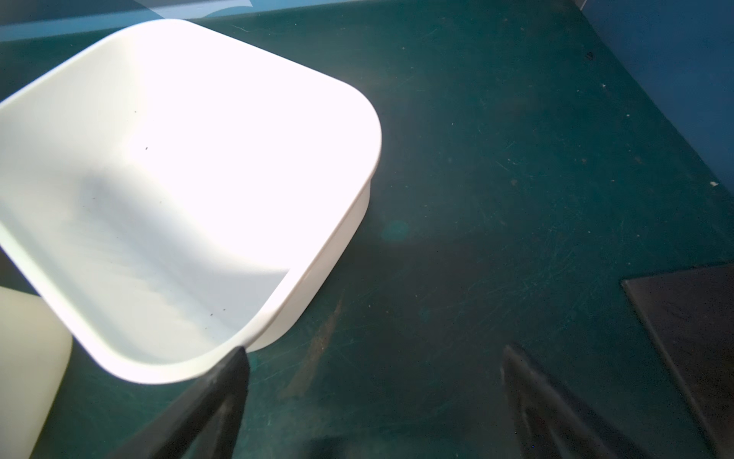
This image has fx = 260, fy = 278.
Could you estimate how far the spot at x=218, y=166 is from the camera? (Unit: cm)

21.5 centimetres

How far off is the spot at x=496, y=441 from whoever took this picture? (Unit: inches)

5.1 inches

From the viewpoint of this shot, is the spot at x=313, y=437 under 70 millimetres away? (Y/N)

N

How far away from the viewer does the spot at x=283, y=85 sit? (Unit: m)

0.186 metres

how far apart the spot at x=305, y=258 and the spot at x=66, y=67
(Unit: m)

0.233 metres

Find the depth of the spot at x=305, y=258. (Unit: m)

0.110 metres

